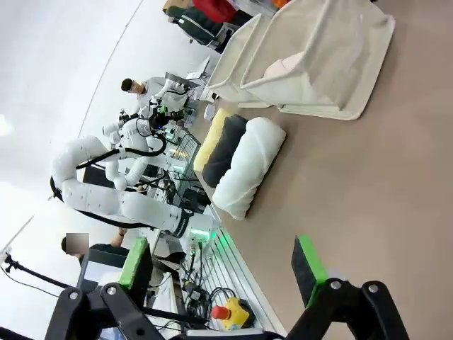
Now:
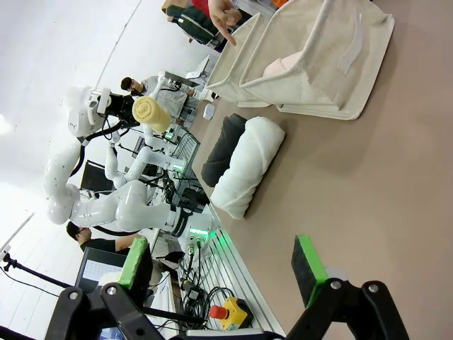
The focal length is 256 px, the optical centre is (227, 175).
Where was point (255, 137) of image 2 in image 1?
[256, 138]
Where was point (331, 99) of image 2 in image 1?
[332, 100]
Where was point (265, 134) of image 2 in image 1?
[266, 135]
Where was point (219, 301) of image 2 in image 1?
[221, 301]
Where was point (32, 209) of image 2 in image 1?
[32, 211]
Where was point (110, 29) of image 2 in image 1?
[111, 30]
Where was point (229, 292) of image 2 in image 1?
[231, 292]
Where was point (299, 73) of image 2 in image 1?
[300, 73]
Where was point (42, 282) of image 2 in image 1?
[43, 283]
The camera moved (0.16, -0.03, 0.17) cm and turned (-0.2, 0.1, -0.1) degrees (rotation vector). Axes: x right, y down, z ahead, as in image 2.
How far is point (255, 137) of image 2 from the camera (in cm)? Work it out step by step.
Match in image 1: (256, 138)
Lens distortion: small
Corrected for the turn = (256, 138) rotated by (0.2, -0.1, 0.1) degrees = (256, 137)
Disparity in x = 256 - 255 = 1 px, too small to triangulate
Depth ~ 49.7 cm
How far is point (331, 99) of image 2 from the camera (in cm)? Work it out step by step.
Match in image 1: (332, 100)
Lens distortion: too large to triangulate
Depth ~ 33.2 cm
